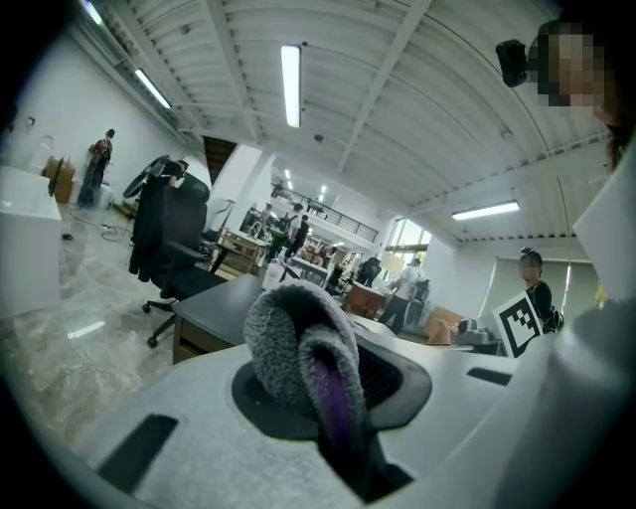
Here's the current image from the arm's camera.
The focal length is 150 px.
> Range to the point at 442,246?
About 4.123 metres.
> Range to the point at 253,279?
About 0.673 metres.
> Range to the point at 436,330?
About 2.668 metres.
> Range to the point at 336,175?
About 2.996 metres.
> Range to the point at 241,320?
About 0.334 metres.
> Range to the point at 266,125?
About 2.362 metres.
